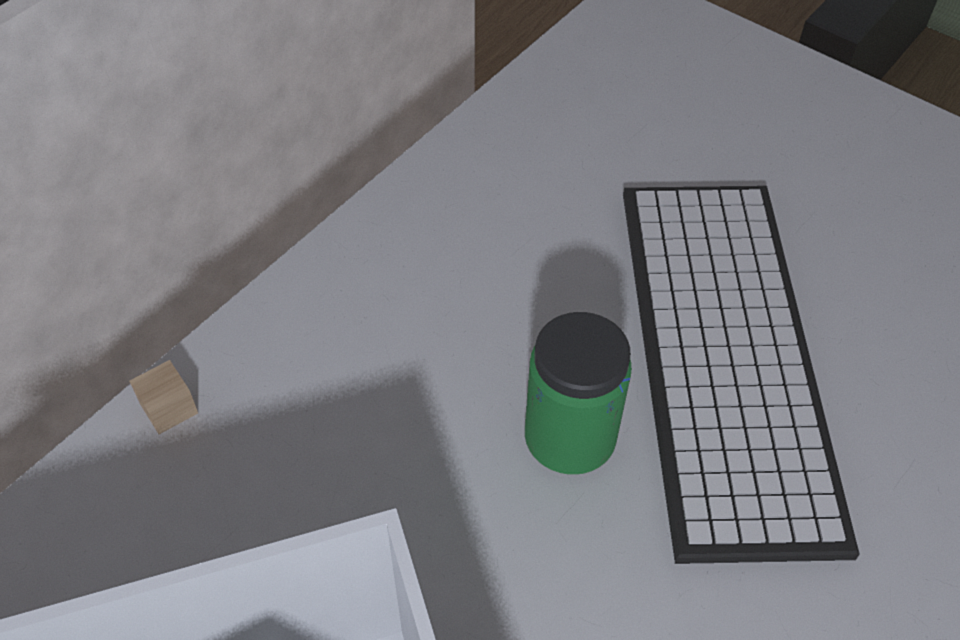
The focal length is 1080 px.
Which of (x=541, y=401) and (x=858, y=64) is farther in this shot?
(x=858, y=64)

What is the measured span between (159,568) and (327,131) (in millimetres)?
666

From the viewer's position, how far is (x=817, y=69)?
109.0 cm

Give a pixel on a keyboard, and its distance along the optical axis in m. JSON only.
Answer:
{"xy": [732, 382], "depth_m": 0.844}

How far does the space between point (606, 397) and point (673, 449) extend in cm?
10.8

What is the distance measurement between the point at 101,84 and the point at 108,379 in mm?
368

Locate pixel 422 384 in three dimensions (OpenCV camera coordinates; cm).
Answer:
(-4.6, 5.1, 86.1)

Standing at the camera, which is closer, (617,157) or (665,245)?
(665,245)

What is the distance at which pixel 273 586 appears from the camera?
24.46 inches

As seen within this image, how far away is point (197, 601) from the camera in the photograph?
0.61 m

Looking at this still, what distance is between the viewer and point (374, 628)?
0.72 m

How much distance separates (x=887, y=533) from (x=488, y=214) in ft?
1.39

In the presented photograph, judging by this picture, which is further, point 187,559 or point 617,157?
point 617,157

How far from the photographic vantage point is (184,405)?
2.710 feet

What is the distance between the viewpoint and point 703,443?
811 mm

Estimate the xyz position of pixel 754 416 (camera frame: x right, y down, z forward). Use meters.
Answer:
(0.210, 0.074, 0.825)

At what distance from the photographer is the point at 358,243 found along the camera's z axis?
0.95 m

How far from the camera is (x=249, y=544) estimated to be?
77.8cm
